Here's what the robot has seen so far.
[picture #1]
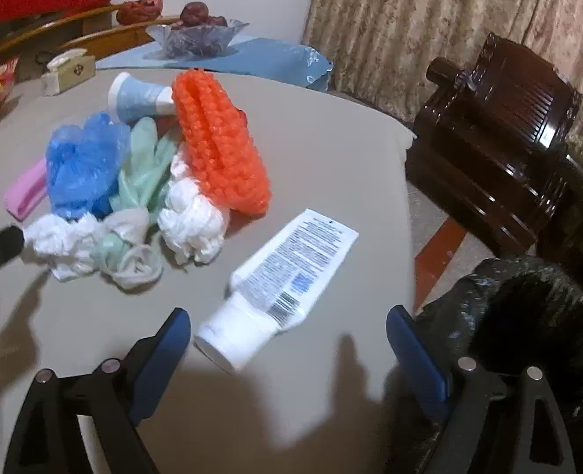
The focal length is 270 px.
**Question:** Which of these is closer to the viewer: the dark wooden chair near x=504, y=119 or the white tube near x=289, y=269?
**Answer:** the white tube

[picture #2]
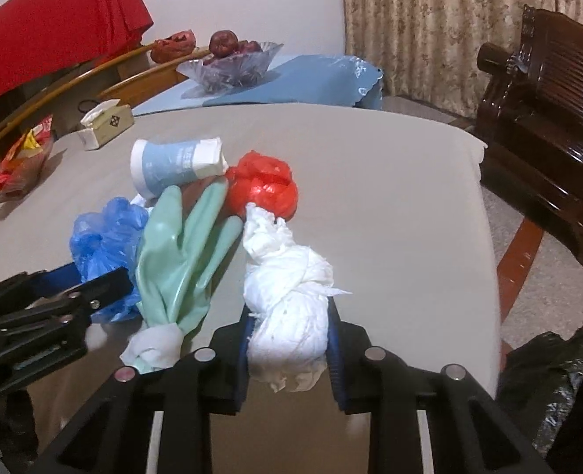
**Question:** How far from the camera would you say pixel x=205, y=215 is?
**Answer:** 17 cm

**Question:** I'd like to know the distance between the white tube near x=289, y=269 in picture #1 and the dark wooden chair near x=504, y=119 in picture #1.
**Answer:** 169 cm

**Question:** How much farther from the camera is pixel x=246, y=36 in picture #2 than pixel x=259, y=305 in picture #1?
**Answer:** 132 cm

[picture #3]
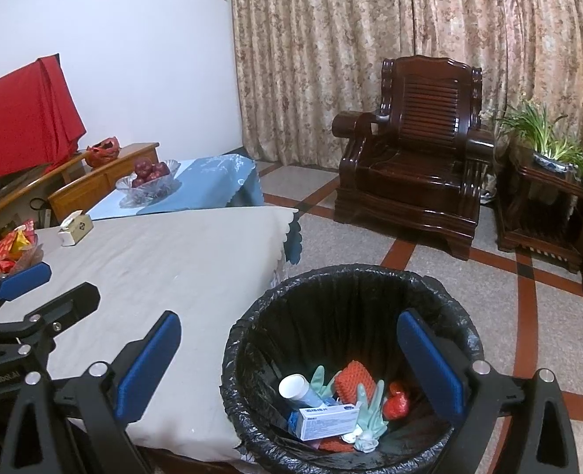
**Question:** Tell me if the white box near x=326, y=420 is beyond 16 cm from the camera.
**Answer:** yes

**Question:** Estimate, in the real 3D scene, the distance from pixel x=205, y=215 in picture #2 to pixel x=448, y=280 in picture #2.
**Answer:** 17 cm

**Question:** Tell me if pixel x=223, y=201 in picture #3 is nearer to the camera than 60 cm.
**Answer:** no

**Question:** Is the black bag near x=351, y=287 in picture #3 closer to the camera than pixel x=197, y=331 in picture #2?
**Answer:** no

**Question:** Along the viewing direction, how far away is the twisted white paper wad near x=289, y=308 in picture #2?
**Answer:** 10 cm

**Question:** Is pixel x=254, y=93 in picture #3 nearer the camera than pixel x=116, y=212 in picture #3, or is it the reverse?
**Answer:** pixel x=116, y=212 in picture #3

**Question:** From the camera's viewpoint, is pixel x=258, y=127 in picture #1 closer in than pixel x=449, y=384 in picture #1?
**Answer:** no

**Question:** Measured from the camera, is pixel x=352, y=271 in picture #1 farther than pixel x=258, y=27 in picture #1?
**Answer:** no

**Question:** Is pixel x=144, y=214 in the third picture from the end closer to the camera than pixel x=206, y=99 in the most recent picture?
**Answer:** yes

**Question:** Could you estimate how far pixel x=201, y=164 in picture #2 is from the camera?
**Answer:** 17 cm

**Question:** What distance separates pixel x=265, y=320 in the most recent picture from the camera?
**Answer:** 39 cm

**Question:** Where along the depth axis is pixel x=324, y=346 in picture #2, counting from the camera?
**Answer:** 9 cm

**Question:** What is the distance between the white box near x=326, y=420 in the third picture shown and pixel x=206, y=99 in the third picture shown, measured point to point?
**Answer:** 260 cm

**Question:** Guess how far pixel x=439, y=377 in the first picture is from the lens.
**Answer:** 6 cm

